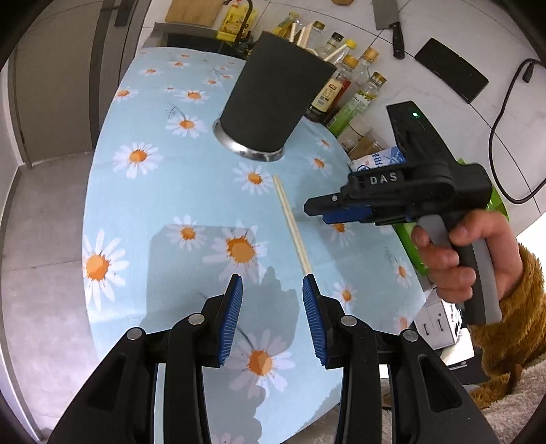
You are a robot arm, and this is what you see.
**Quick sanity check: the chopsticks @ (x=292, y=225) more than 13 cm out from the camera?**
yes

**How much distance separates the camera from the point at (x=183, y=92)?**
30.2 cm

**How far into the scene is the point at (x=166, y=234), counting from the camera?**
17.2 cm

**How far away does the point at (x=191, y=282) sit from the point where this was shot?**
16.2 cm

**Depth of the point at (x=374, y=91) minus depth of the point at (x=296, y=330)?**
19.1 cm

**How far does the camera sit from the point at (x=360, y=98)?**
39.2 cm

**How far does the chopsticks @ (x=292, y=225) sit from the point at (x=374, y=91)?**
40.0 cm

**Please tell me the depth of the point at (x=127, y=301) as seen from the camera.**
12.7 cm

